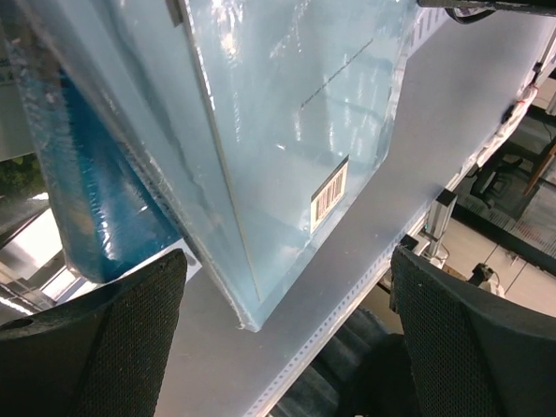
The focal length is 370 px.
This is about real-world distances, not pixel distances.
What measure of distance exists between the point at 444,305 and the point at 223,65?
0.270ft

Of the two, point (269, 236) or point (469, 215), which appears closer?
point (269, 236)

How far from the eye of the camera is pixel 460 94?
0.426 m

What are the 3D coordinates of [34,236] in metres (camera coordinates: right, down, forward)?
(-0.096, 0.011, 0.146)

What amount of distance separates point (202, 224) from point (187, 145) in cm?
2.9

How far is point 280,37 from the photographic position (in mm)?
97

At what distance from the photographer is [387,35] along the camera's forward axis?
0.498 feet

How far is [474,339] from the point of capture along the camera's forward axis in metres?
0.080

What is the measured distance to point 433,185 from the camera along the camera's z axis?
572 millimetres

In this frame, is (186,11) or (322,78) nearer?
(186,11)

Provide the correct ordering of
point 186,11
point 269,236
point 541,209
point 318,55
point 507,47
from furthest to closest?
point 541,209, point 507,47, point 269,236, point 318,55, point 186,11

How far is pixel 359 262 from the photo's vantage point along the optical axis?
1.633 ft

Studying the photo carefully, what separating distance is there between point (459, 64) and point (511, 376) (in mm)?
388

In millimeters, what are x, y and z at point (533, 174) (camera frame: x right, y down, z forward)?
(2102, -282, 2929)

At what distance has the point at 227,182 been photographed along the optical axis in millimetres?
107

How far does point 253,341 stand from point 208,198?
11.98 inches

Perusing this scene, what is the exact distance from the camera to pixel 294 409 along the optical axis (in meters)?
0.783

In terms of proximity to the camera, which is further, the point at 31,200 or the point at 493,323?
the point at 31,200

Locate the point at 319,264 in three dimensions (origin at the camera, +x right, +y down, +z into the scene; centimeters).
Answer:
(4.4, 5.9, 39.0)

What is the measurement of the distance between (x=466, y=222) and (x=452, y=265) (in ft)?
1.581

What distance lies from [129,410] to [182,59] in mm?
91

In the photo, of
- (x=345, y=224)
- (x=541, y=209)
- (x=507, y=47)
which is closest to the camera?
(x=345, y=224)

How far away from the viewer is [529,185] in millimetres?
3047
